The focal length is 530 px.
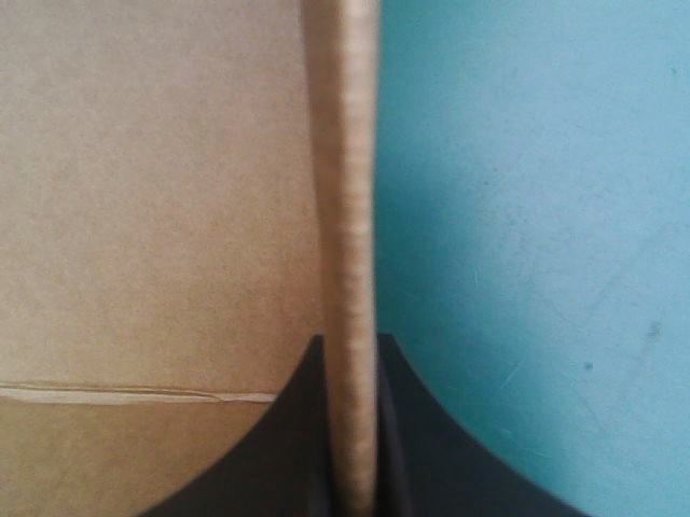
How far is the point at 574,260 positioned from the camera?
0.976ft

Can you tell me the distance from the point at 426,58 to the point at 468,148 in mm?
65

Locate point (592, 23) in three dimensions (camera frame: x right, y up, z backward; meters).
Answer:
(0.145, 0.123, -0.314)

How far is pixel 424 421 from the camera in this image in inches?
3.27

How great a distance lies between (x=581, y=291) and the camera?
29.4 cm

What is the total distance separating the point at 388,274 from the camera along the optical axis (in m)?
0.322

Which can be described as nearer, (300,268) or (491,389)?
(300,268)

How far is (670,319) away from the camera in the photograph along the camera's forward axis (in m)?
0.282

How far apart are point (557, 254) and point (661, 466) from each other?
0.118 meters

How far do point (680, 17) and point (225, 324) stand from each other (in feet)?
0.990

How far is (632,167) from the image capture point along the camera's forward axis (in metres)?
0.297

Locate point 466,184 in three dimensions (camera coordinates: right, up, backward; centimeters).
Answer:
(7.3, 2.9, -31.9)

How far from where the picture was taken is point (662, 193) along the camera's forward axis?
291mm

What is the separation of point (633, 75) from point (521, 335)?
0.160 meters

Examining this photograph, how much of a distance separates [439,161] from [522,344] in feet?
0.383

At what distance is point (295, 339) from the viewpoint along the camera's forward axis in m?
0.179

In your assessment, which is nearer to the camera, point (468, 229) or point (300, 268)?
point (300, 268)

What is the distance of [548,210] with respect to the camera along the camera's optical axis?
305 mm

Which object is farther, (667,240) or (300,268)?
(667,240)

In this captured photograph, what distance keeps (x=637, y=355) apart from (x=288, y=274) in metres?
0.211

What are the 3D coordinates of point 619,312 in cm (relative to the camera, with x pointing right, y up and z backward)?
(14.8, -4.3, -28.8)
